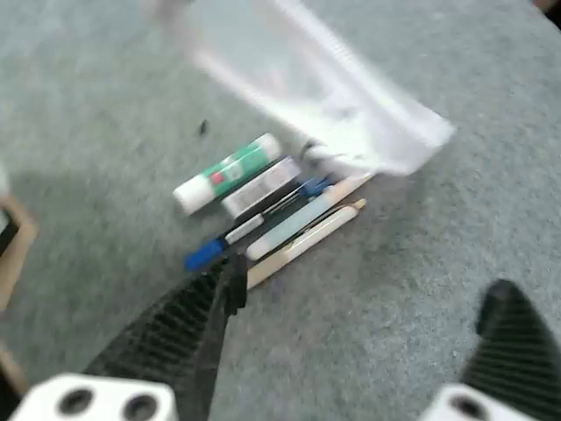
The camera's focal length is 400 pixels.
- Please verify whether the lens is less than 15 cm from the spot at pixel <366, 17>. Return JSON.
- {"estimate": false}
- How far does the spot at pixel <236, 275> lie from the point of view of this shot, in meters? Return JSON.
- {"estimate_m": 0.116}
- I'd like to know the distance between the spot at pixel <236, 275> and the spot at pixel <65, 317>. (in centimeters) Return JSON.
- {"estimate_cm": 17.6}
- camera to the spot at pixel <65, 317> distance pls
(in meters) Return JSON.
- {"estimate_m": 0.241}
